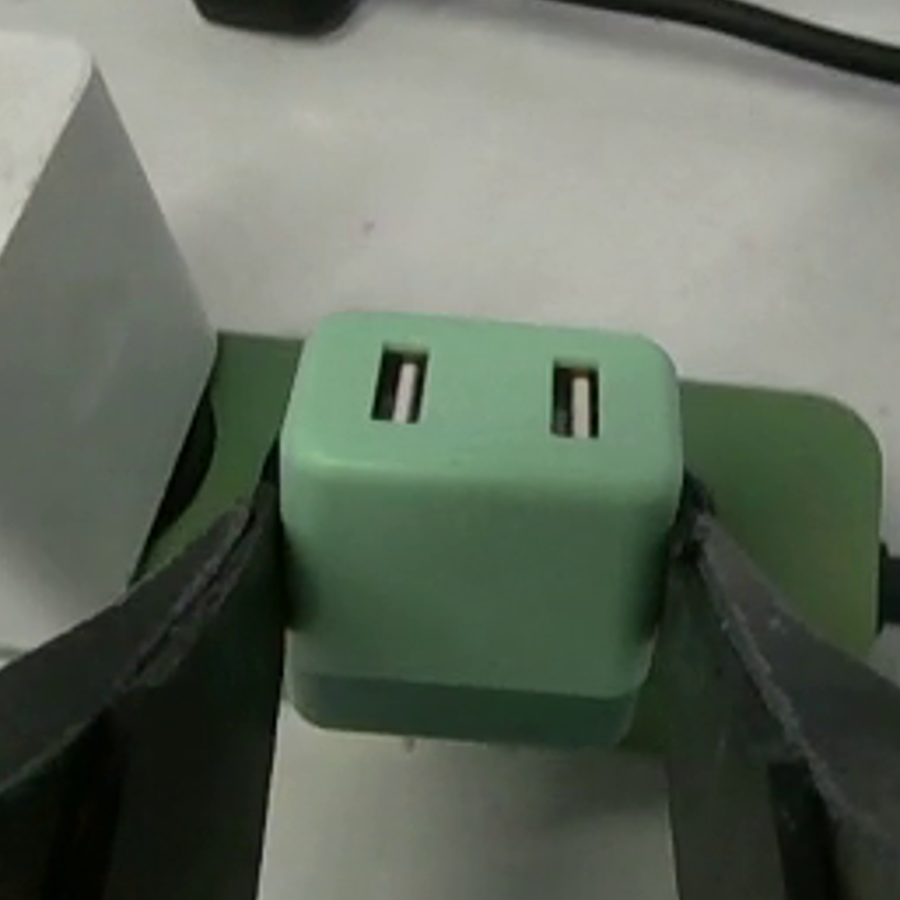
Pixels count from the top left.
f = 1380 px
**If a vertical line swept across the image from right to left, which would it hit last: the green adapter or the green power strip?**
the green adapter

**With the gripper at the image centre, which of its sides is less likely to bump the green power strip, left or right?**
left

